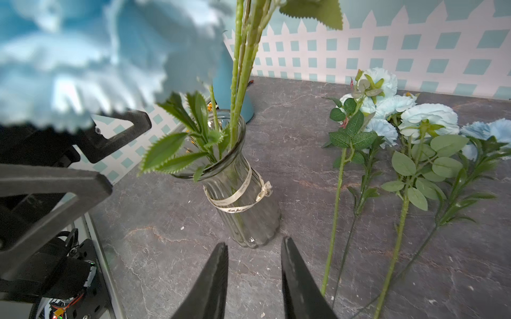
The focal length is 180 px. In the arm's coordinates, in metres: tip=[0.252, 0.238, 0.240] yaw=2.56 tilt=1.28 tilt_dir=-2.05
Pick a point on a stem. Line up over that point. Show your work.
Stem: pixel (343, 156)
Where the gripper would land: (301, 314)
Error right in the image ≈ 0.122 m
Error up in the image ≈ 0.209 m
Image right, in the arm's axes = (cos(yaw), sin(yaw)) = (cos(2.56), sin(2.56)) = (-0.836, 0.549)
Image up, in the arm's axes = (-sin(yaw), cos(yaw)) = (-0.549, -0.836)
Move = error right * image right + error up * image up = 0.122 * (-0.836, 0.549) + 0.209 * (-0.549, -0.836) = (-0.217, -0.108) m
New position = tip + move = (0.252, 0.238) + (-0.217, -0.108) = (0.035, 0.130) m
Distance to move = sqrt((-0.217)^2 + (-0.108)^2) = 0.242 m
Lined up before the move (within 0.02 m)? 0.242 >= 0.02, so no
